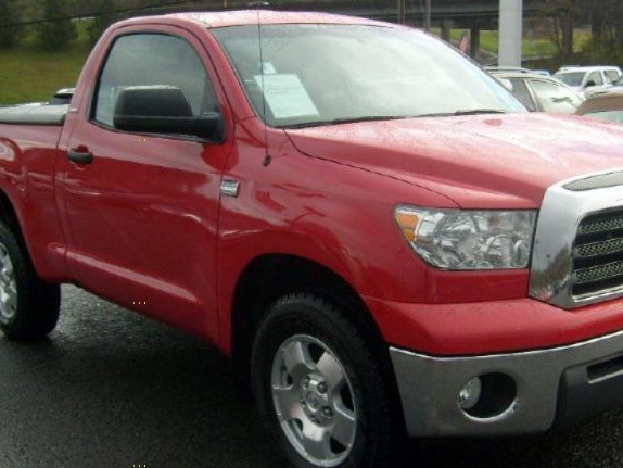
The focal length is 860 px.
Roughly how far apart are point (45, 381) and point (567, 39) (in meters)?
61.4

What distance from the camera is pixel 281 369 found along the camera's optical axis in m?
3.44

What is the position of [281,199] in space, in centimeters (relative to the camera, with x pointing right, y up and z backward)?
(-11, 13, -329)

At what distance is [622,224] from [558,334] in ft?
1.67

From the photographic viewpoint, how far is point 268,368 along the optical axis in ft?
11.3

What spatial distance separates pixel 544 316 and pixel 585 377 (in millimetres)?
250

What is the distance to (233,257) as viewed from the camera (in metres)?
3.51

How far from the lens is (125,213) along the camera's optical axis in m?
4.23

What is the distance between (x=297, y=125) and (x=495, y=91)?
138 centimetres

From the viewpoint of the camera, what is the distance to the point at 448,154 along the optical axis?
3.13m

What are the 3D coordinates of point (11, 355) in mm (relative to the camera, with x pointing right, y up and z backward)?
(-1886, -766, -5487)

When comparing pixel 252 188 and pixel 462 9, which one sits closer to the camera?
pixel 252 188

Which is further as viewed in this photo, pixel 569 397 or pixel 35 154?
pixel 35 154

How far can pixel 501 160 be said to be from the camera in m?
3.07

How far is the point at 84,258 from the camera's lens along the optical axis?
4.71 metres

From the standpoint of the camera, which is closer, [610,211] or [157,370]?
[610,211]

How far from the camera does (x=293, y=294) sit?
10.8 ft

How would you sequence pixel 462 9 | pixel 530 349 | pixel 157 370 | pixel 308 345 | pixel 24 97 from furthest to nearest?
pixel 24 97 → pixel 462 9 → pixel 157 370 → pixel 308 345 → pixel 530 349

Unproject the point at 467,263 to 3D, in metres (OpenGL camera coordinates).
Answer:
(0.51, -0.10, -2.82)

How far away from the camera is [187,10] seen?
4878 mm

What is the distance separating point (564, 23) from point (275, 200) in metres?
60.5

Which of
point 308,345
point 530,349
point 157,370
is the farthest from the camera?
point 157,370

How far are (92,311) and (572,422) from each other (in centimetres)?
446
